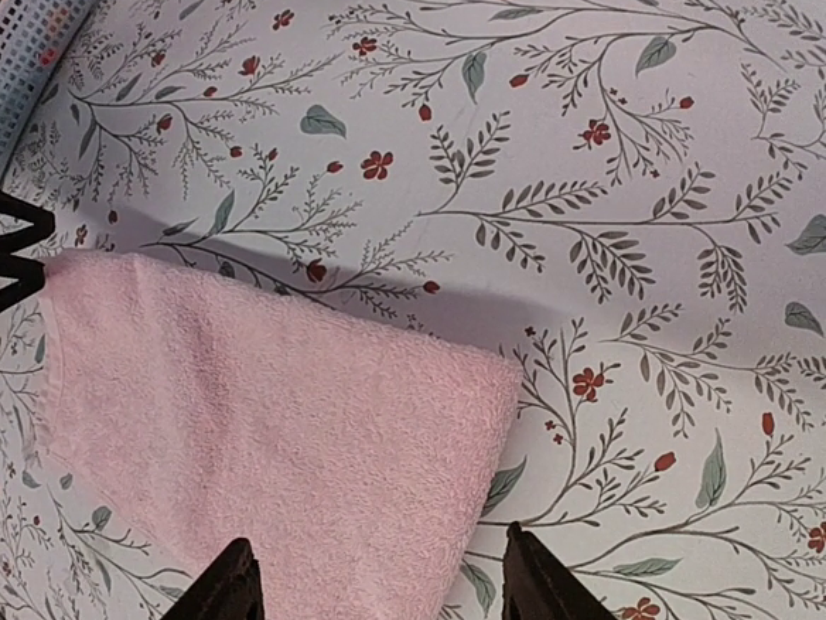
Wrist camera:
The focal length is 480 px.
To line up with the pink towel located at column 229, row 411, the gripper must shift left.
To be level with the pink towel located at column 229, row 411, the gripper must still advance 12 centimeters.
